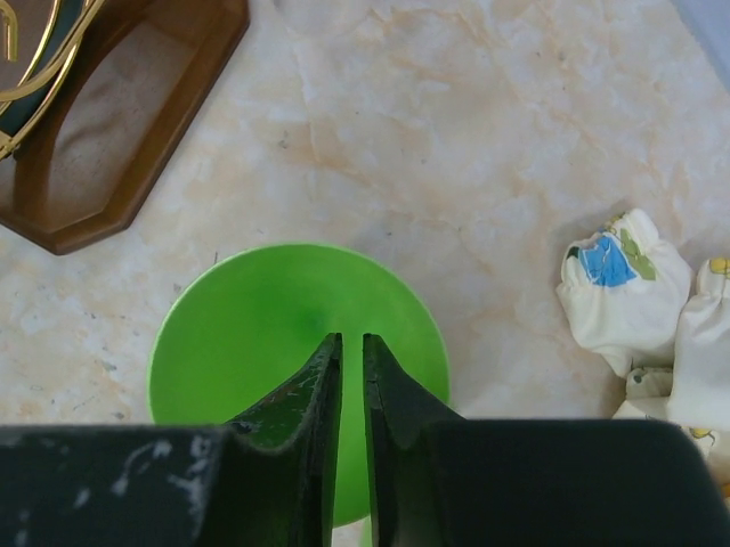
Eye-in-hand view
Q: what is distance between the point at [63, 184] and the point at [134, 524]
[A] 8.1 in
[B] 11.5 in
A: [B]
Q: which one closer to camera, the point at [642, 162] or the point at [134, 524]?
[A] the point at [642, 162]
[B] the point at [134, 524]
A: [B]
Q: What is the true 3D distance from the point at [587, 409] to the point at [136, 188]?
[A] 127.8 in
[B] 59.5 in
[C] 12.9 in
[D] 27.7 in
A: [C]
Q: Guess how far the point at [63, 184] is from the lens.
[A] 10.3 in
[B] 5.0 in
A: [A]
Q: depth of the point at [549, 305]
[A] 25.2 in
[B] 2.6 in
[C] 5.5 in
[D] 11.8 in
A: [D]
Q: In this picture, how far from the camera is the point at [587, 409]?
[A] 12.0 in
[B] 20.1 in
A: [A]
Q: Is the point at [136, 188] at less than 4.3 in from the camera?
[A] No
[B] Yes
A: [A]
